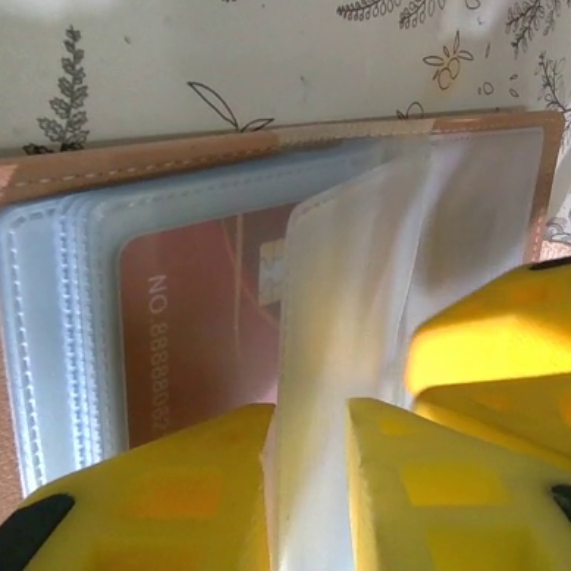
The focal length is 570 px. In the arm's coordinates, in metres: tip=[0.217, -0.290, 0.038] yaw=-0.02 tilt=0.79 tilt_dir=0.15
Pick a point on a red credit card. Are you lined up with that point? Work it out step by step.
Red credit card: pixel (195, 323)
Spot straight below the gripper: (268, 399)
Offset right in the image: about -0.014 m
Offset up in the image: about 0.022 m
Image right, in the arm's axes = (cos(yaw), sin(yaw)) = (cos(-0.02), sin(-0.02)) = (1.000, -0.020)
Image up, in the arm's axes = (-sin(yaw), cos(yaw)) = (0.020, 1.000)
Move = offset right * image right + offset up * image up = -0.014 * (1.000, -0.020) + 0.022 * (0.020, 1.000) = (-0.014, 0.022) m
New position = tip + move = (0.217, -0.290) + (-0.014, 0.022) = (0.203, -0.268) m
Length of the move = sqrt((-0.014)^2 + 0.022^2) = 0.026 m
Lined up (within 0.02 m)? 0.026 >= 0.02, so no
